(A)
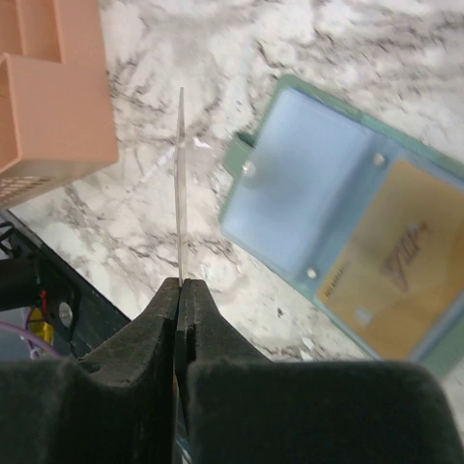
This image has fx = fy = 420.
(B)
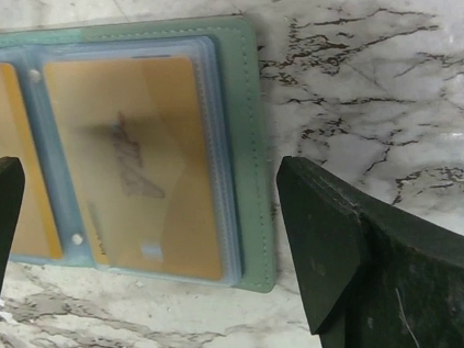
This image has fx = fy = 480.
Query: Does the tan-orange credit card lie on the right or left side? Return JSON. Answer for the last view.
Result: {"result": "left"}
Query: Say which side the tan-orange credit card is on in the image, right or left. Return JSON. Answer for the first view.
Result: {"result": "right"}
